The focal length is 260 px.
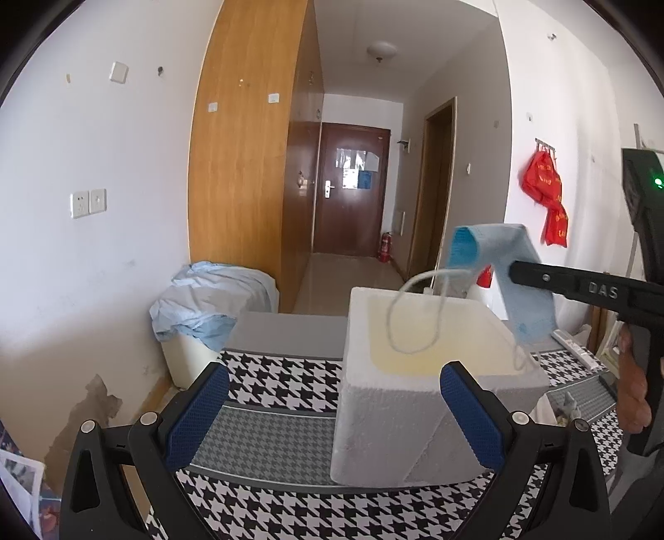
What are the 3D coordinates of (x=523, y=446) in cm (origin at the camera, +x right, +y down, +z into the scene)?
(5.5, 4.5, 4.8)

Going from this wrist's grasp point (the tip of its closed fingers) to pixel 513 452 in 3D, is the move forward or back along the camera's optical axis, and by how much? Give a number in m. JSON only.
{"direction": "back", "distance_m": 0.083}

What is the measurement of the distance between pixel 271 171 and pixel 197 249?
63.8 centimetres

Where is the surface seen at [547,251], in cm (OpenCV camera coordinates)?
(144.6, -25.9, 126.9)

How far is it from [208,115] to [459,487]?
1.71 meters

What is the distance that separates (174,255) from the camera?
1.20m

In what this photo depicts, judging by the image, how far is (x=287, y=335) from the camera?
490 millimetres

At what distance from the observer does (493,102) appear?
1.10 meters

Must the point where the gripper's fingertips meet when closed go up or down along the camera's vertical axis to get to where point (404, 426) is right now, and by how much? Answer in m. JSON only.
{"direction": "down", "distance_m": 0.066}

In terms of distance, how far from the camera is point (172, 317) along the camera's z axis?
0.97 metres

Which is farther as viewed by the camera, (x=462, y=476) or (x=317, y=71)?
(x=317, y=71)

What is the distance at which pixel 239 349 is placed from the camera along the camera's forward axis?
0.43 metres

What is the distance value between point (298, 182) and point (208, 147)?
78.7 centimetres

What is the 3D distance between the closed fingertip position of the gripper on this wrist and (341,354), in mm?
332

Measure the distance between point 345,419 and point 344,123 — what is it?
3993mm

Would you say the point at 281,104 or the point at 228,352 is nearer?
the point at 228,352

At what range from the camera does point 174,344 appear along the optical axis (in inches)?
40.09

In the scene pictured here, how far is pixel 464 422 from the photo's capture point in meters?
0.08

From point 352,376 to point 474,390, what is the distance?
0.09 m

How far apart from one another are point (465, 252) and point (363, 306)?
0.14 metres

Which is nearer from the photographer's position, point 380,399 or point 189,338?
point 380,399

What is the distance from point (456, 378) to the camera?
9.1cm

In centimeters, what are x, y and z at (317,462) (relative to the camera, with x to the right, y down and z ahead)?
(-1.9, 19.7, 24.3)

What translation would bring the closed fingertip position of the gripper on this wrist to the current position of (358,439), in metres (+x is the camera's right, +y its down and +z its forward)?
(0.019, 0.081, 0.042)

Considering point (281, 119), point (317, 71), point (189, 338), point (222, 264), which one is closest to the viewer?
point (189, 338)

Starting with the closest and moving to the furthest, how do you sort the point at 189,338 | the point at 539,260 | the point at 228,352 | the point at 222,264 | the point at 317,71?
the point at 539,260 < the point at 228,352 < the point at 189,338 < the point at 222,264 < the point at 317,71

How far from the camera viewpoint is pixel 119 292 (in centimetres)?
77.4
